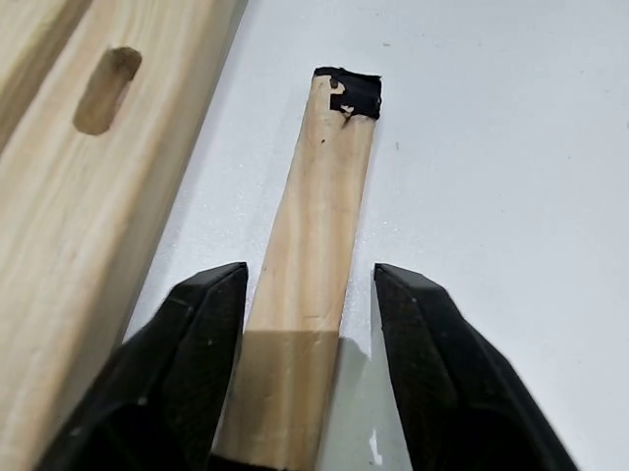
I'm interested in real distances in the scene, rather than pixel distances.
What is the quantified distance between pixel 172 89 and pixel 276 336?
0.09 metres

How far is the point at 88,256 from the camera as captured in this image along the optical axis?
0.261ft

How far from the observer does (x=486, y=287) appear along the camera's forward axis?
0.341 feet

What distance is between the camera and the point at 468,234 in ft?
0.36

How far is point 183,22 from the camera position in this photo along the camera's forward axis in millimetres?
106

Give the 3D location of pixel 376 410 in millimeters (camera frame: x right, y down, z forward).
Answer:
(20, 48, 91)

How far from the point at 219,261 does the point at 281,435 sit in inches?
2.23

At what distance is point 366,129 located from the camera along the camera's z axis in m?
0.10

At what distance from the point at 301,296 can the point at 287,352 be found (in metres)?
0.02

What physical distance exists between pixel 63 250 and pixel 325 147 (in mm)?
82

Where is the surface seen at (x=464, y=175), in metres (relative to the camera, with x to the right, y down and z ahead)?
(0.058, -0.030, 0.115)

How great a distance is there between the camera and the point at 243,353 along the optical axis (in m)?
0.09

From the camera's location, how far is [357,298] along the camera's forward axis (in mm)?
102

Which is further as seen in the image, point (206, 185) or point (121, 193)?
point (206, 185)

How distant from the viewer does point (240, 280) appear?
0.289 ft

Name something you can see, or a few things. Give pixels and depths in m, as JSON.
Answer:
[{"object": "short crossbar", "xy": [329, 167], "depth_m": 0.100}]

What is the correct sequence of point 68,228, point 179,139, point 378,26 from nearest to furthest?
point 68,228, point 179,139, point 378,26
